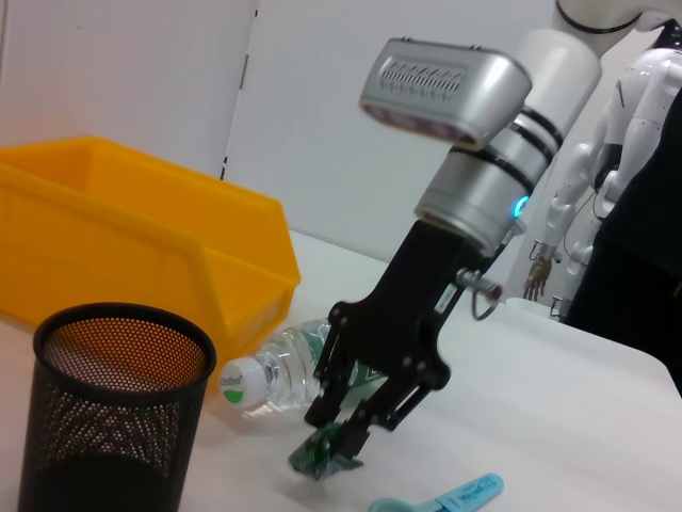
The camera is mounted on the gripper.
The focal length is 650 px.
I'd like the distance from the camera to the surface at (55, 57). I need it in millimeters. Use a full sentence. From the viewpoint of this photo, the surface at (55, 57) is 501 mm away.
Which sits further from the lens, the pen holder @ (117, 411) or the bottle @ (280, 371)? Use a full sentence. Between the bottle @ (280, 371) and the pen holder @ (117, 411), the greater distance from the camera belongs to the bottle.
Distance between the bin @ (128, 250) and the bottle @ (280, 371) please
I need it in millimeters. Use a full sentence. The bin @ (128, 250) and the bottle @ (280, 371) sit about 131 mm from each other.
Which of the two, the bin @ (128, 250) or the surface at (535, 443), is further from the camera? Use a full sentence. Of the bin @ (128, 250) and the surface at (535, 443), the camera is farther from the surface at (535, 443).
